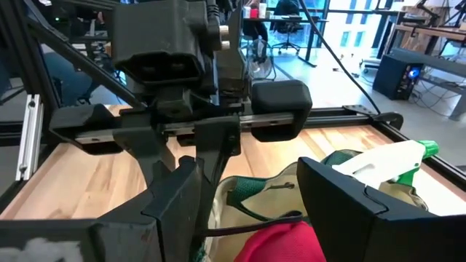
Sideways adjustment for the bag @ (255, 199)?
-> 0.011 meters right
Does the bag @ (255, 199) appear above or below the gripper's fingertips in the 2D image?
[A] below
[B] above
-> [A] below
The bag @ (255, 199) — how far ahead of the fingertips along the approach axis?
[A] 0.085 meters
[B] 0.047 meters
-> [A] 0.085 meters
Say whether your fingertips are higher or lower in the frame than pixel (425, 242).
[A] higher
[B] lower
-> [A] higher
